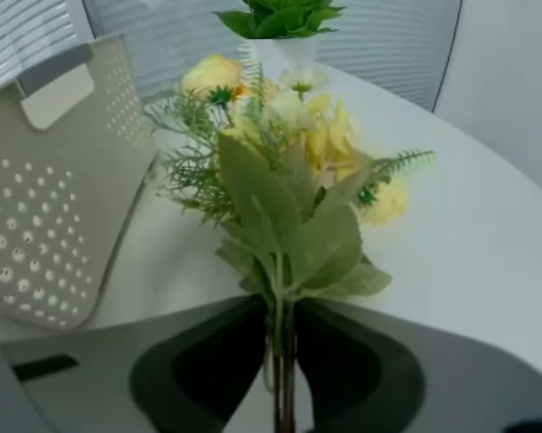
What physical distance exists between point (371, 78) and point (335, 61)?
0.155 metres

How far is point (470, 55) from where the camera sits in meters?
0.482

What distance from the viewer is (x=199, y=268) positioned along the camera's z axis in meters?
0.152

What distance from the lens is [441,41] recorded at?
485mm

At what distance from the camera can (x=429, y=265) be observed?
0.424 feet

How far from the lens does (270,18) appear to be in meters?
0.197

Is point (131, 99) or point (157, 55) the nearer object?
point (131, 99)

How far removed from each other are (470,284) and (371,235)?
8.0 cm

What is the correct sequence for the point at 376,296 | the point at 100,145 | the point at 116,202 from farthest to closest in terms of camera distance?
the point at 116,202
the point at 100,145
the point at 376,296

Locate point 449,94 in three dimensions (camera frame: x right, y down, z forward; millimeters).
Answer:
(722, -482, 635)

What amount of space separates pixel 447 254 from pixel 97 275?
0.260m

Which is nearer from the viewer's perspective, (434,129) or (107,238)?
(107,238)

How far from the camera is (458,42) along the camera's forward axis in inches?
19.10

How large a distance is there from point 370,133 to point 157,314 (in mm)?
269

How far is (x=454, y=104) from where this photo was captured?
2.109 ft

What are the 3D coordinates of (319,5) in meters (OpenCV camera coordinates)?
(0.059, -0.278, 0.208)

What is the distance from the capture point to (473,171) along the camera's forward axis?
175mm

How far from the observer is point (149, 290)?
145mm

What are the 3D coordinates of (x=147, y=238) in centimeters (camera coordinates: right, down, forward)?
(-10.4, 2.0, 17.4)

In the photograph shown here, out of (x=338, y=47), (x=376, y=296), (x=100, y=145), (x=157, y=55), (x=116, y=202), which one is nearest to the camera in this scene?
(x=376, y=296)

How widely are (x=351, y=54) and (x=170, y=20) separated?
44.5 cm

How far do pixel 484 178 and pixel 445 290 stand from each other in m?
0.149

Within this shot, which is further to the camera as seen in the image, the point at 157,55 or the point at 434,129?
the point at 157,55
